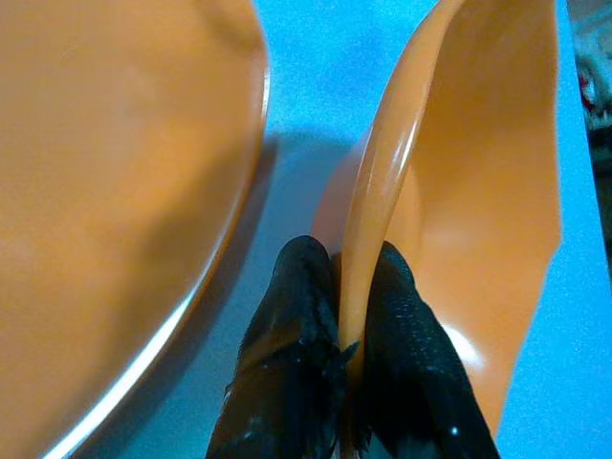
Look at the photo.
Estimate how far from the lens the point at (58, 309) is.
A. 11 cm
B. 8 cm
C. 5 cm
A
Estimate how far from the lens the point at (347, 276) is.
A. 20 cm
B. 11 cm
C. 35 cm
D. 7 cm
D
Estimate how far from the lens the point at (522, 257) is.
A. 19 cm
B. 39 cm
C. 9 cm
A
